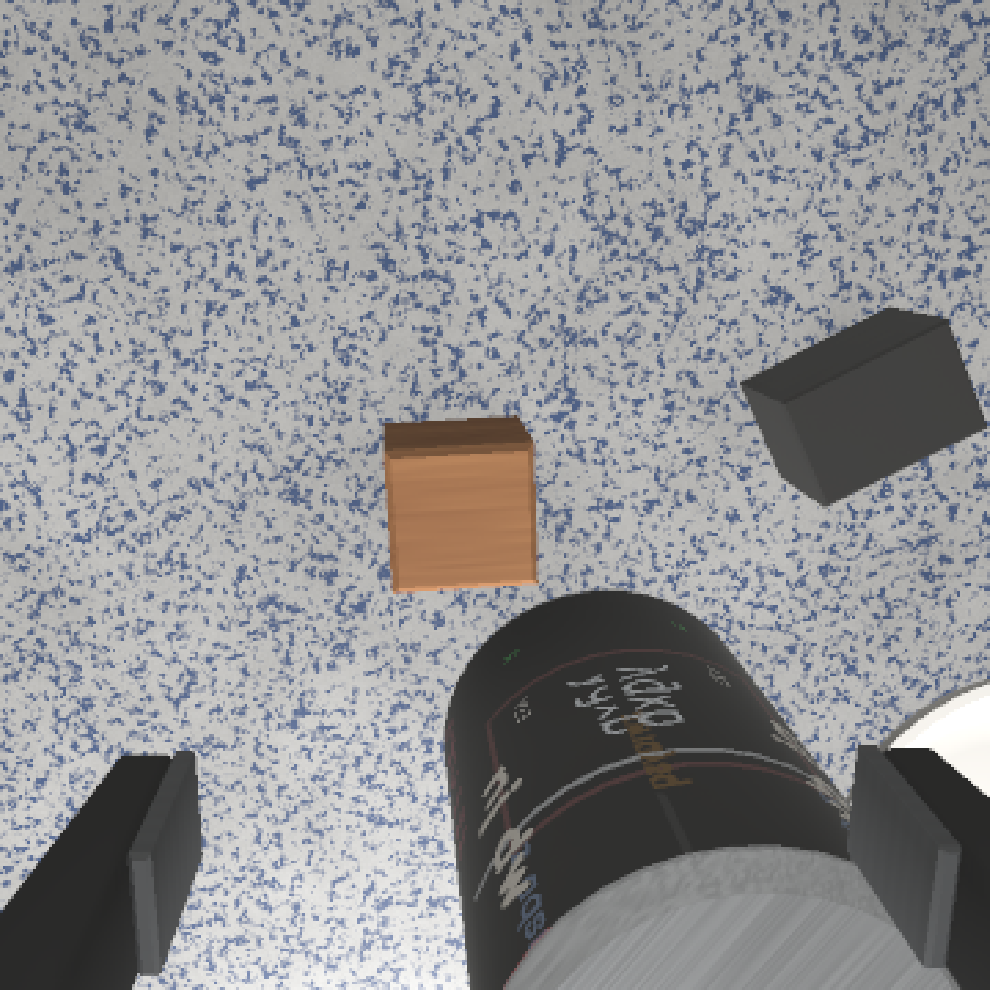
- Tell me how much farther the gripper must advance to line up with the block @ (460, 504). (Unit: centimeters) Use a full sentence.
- The block @ (460, 504) lies ahead of the gripper tips, along the gripper axis, by 10.0 centimeters.
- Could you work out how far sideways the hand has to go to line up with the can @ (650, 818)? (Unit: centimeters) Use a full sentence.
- The left-right offset of the can @ (650, 818) with respect to the end effector is 2.2 centimeters right.
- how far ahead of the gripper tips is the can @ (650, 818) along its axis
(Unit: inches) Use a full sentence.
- The fingertips would come level with the can @ (650, 818) after a forward move of 1.4 inches.
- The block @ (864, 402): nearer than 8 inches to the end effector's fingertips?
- yes
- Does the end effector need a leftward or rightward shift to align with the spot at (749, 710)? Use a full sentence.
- With respect to the fingers, the spot at (749, 710) is located on the right.
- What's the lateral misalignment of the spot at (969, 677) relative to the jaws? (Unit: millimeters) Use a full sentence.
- I need to move sideways to line up with the spot at (969, 677), and the move is 122 millimeters right.
